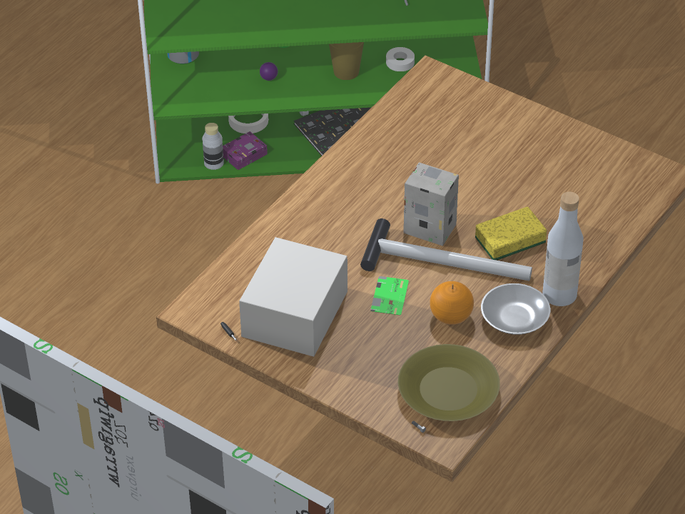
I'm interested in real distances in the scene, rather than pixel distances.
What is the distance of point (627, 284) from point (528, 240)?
95.4 centimetres

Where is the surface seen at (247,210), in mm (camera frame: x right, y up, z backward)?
(-222, 109, -4569)

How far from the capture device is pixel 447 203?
3457 millimetres

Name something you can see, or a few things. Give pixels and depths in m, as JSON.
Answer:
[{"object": "card", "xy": [389, 295], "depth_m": 3.431}]

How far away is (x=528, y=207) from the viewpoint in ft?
11.622

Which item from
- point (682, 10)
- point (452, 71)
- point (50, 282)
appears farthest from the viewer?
point (682, 10)

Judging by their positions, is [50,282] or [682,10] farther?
[682,10]

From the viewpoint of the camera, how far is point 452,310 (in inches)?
131.33

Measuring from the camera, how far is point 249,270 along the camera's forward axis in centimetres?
347.6

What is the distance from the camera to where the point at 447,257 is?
136.42 inches

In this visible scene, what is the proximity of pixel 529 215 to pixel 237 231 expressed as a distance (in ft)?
3.771

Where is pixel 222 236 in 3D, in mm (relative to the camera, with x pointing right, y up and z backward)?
(-276, 47, -4507)

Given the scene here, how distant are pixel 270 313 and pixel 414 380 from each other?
26.6cm

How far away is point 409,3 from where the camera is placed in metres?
4.473

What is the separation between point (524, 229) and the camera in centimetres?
350.1

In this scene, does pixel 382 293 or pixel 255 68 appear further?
pixel 255 68

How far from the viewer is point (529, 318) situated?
11.113 feet

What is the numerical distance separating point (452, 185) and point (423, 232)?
112mm
